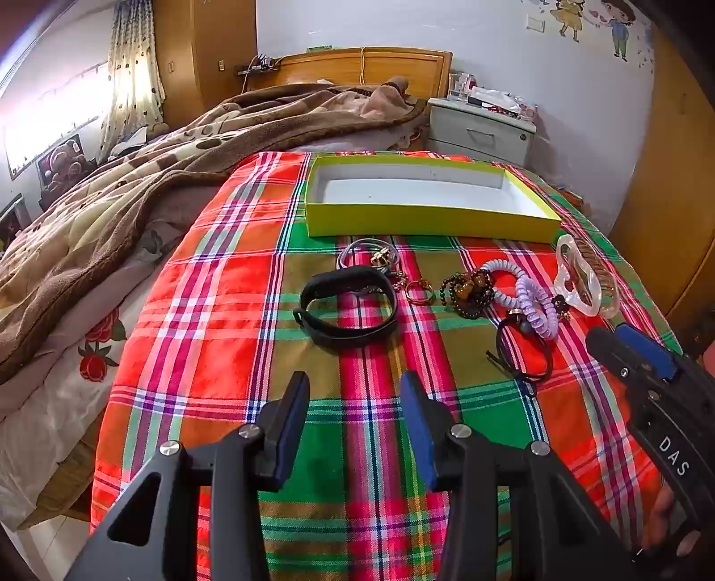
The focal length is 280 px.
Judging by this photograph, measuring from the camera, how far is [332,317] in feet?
0.60

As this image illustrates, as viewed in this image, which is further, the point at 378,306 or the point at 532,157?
the point at 532,157

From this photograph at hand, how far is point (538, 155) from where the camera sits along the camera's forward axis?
2.860 feet

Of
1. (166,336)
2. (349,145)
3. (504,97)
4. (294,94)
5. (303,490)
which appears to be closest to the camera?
(303,490)

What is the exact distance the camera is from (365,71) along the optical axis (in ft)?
3.50

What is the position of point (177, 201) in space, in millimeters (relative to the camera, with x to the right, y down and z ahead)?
(-314, -189, 391)

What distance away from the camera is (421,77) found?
0.96 m

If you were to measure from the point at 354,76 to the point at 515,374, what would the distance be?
1.63 meters

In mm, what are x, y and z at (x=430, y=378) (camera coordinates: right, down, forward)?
(45, 41, 152)

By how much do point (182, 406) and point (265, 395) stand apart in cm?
5.3

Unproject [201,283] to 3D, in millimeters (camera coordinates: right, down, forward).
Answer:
(-125, -20, 202)

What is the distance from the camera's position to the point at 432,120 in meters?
0.81

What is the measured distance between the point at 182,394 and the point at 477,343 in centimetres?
19.0

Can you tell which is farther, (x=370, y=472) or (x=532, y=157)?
(x=532, y=157)

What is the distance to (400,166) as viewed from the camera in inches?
13.02

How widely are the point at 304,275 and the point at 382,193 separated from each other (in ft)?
0.54

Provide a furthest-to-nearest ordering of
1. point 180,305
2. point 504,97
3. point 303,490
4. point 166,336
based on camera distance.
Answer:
point 504,97
point 180,305
point 166,336
point 303,490

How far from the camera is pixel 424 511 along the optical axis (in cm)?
10.1

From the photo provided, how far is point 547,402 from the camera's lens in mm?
133

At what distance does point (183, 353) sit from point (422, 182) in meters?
0.33

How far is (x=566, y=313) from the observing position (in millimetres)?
177

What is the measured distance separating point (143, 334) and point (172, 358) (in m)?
0.04

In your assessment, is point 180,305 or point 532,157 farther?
point 532,157
